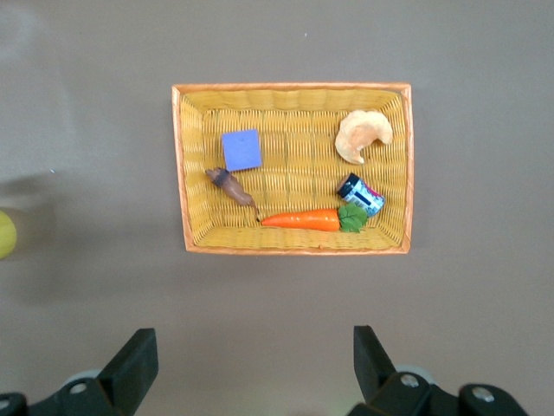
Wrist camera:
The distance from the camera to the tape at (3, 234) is 631 millimeters.
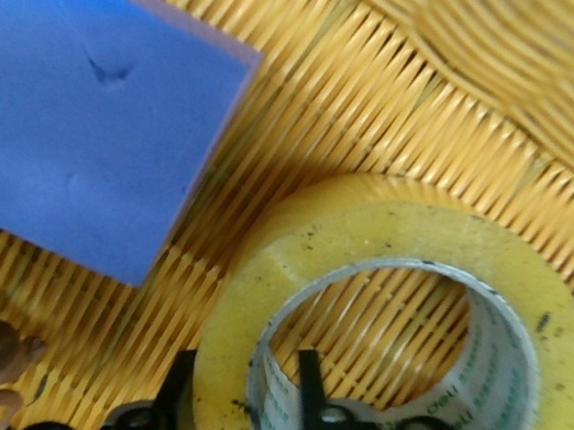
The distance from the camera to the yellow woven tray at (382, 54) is 160 millimeters.
